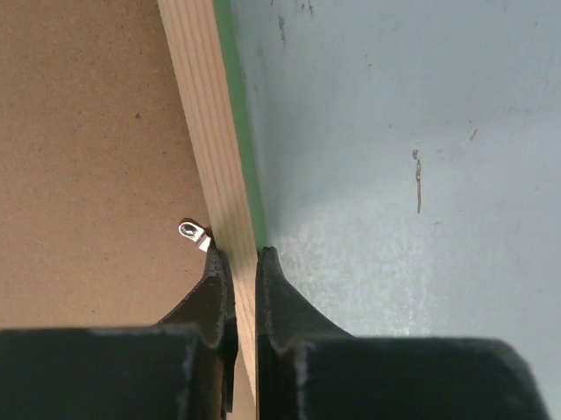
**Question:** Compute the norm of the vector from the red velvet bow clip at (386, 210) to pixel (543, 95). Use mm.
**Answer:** I can't find the red velvet bow clip in this picture.

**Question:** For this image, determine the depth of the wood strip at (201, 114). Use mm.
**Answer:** roughly 116 mm

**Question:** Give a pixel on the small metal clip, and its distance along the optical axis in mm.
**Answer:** (194, 234), 154 mm

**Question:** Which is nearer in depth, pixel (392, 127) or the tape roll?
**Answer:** There isn't a tape roll in this view.

